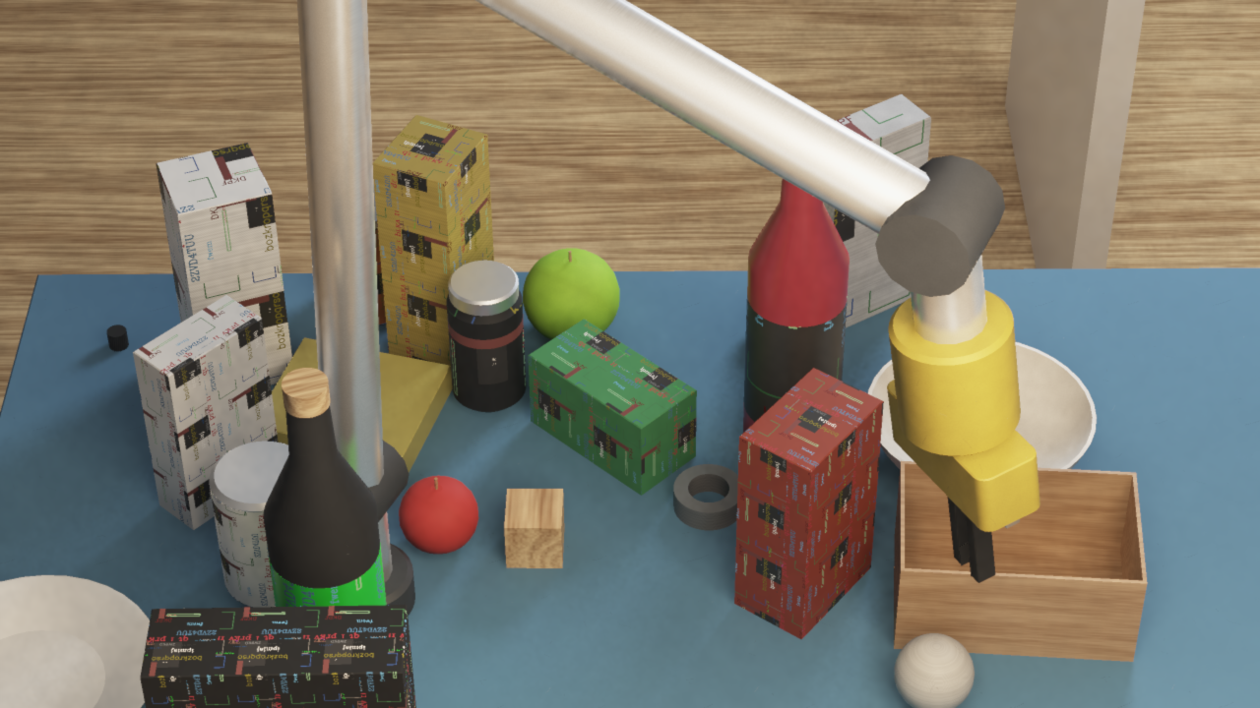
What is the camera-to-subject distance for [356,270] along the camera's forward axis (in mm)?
1693

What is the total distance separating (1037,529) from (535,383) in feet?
1.342

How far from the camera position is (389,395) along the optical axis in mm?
2069

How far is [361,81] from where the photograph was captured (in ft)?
5.246

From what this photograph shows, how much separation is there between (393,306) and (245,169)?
173mm

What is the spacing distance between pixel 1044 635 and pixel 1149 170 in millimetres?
1803

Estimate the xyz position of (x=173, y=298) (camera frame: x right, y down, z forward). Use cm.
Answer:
(-38.9, -4.7, 220.4)

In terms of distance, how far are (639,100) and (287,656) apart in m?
2.179

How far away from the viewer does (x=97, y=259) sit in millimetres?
3435

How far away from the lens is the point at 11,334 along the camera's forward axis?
3.318 m

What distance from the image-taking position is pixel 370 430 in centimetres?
179.5

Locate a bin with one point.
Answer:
(1043, 542)

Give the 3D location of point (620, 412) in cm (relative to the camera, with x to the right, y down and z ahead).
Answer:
(-0.7, 4.5, 198.4)

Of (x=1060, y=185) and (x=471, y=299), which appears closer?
(x=471, y=299)

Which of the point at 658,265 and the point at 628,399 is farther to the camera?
the point at 658,265

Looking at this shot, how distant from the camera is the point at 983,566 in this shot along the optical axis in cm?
161.4

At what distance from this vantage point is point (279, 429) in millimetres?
2040
